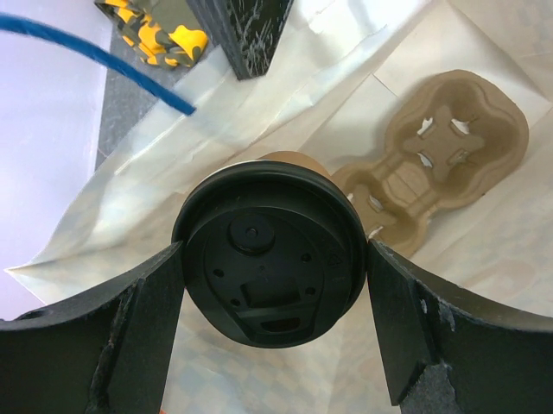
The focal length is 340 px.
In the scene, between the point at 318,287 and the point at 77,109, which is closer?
the point at 318,287

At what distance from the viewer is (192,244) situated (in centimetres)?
13.6

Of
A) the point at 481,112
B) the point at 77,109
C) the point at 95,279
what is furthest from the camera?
the point at 77,109

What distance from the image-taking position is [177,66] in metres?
0.535

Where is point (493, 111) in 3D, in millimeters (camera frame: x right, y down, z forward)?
(194, -89, 307)

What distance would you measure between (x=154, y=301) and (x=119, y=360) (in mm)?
25

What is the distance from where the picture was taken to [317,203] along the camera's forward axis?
13.3 cm

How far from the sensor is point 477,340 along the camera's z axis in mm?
66

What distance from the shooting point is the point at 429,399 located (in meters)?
0.089

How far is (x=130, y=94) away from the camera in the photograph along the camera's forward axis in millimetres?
578

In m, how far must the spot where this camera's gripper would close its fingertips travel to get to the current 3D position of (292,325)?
0.034

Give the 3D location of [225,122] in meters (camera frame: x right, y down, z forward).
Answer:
(-0.023, -0.035, 0.138)

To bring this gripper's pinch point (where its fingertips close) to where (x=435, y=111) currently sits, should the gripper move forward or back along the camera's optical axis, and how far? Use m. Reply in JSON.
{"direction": "forward", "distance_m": 0.189}

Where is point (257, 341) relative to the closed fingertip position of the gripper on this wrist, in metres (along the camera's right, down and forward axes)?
(-0.009, 0.041, 0.003)

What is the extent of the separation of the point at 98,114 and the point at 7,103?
13.9 centimetres

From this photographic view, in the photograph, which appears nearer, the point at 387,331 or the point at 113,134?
the point at 387,331

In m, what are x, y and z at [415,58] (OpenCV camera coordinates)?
(0.142, -0.159, 0.356)

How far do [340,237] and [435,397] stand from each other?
0.204ft

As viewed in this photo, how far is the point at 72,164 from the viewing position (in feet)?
1.888

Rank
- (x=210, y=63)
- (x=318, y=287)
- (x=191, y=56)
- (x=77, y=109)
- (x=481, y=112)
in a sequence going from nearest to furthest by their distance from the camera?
(x=210, y=63)
(x=318, y=287)
(x=481, y=112)
(x=191, y=56)
(x=77, y=109)

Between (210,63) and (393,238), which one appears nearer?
(210,63)

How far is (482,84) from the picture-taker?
315mm

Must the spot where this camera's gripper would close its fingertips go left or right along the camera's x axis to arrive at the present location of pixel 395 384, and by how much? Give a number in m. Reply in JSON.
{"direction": "right", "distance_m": 0.040}

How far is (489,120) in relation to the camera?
1.021ft

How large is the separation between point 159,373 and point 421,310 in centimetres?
8.7

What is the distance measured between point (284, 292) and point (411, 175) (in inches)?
9.27

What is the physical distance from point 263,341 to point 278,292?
26mm
